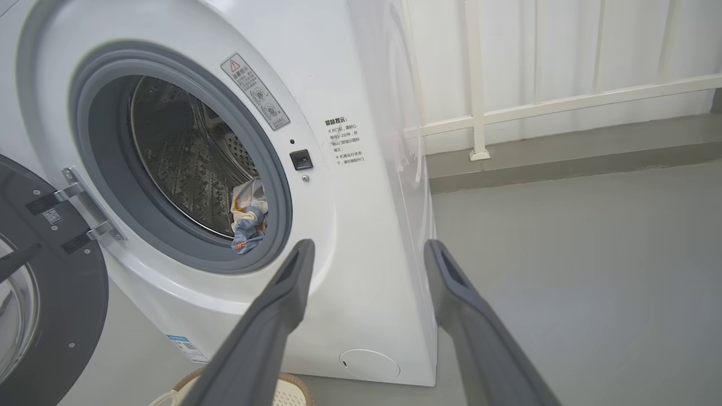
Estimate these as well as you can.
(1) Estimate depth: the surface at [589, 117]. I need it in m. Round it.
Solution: Approx. 0.99 metres
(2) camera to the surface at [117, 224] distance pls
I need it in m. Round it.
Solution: Approx. 0.45 metres
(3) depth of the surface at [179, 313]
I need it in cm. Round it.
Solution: Approx. 52 centimetres
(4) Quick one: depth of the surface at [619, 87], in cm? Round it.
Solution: Approx. 86 centimetres
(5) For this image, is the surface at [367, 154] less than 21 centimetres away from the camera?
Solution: No
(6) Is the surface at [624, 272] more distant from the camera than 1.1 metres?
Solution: No
